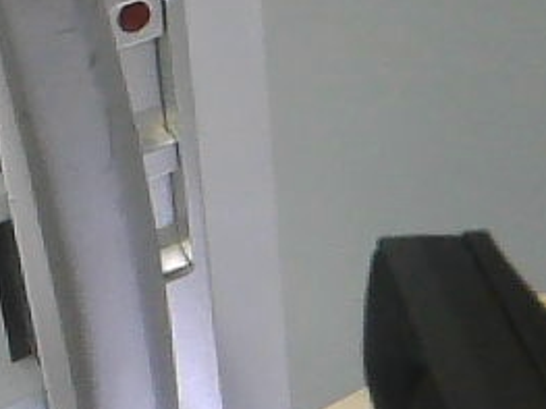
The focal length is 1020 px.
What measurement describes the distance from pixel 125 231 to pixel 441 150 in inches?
61.11

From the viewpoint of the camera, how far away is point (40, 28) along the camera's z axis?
209 mm

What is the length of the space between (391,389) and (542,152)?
1.681m

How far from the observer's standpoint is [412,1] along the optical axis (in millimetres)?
2209

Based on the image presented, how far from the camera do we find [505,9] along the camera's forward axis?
84.04 inches

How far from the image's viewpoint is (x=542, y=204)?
5.339ft

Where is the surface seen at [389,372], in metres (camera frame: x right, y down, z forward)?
(0.011, 0.016, 0.107)

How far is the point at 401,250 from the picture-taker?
0.109 metres

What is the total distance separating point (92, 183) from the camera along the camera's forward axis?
0.228 m

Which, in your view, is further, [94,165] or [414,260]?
[94,165]

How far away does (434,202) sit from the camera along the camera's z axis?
64.66 inches

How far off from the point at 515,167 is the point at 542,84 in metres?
0.266

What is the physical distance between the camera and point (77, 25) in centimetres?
21.3

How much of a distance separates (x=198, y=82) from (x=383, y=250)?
181 mm

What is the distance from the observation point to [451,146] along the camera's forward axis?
1.763m

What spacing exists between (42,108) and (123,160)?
0.079 feet

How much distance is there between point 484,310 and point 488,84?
186.5 centimetres

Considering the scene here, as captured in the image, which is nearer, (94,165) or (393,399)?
(393,399)

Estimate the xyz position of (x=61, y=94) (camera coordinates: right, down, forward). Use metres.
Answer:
(-0.045, -0.023, 0.216)

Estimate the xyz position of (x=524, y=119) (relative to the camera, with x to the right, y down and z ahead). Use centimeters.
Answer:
(42.3, -14.8, 180.9)
